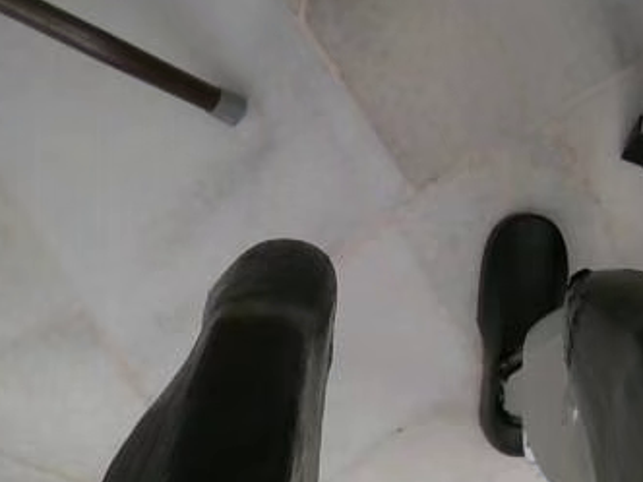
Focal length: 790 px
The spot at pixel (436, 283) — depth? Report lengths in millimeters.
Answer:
651
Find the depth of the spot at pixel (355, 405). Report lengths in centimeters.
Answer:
67.0
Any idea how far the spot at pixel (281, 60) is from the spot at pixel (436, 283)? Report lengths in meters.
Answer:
0.224
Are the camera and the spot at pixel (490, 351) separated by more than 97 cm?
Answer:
No.
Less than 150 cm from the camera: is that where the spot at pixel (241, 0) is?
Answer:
Yes.
